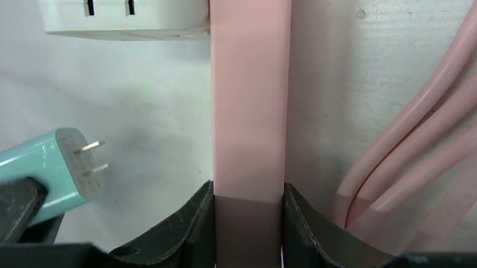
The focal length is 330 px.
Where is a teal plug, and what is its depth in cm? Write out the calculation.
Location: (58, 159)
Edges: (36, 138), (66, 211)
Size in pixels = √((66 − 36)² + (211 − 138)²) = 79 px
True size ≈ 3.9 cm
Depth = focal length × true size ÷ size in pixels = 330 × 3.9 ÷ 79 = 16.3 cm
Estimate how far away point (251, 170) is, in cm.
12.1
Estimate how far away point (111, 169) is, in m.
0.264
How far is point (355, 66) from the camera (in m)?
0.129
